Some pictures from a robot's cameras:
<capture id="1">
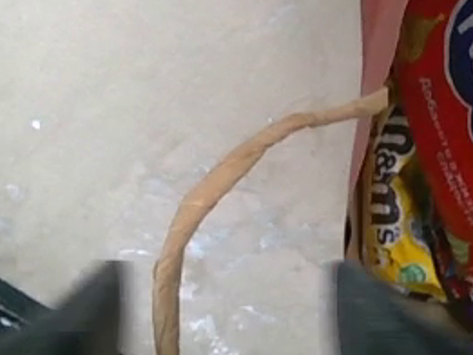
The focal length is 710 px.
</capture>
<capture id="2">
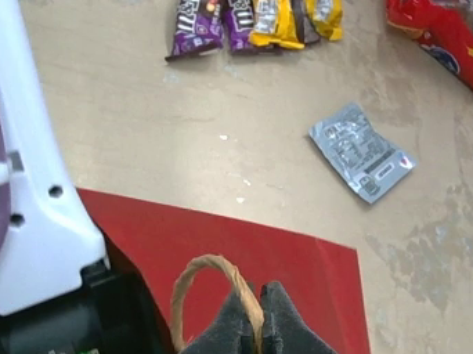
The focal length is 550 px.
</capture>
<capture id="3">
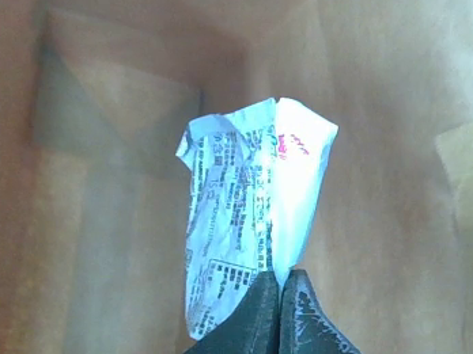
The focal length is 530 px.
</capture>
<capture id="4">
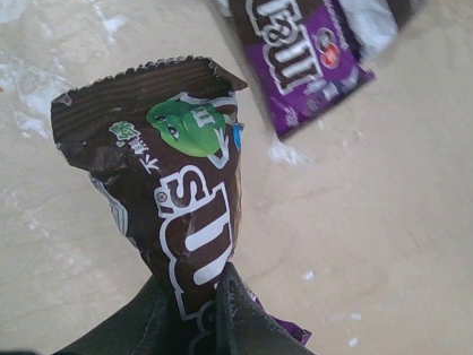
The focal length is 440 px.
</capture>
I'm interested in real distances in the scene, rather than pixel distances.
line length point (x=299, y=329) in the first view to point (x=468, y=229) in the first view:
14.0 centimetres
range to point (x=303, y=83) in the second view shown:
63.7 centimetres
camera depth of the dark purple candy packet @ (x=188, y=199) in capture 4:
10.1 centimetres
